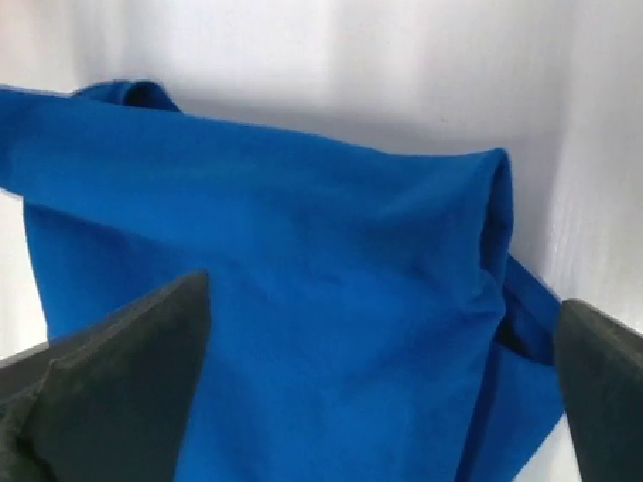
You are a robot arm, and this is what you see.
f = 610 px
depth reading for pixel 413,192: 18 cm.
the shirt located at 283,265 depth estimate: 20 cm.
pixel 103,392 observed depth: 10 cm.
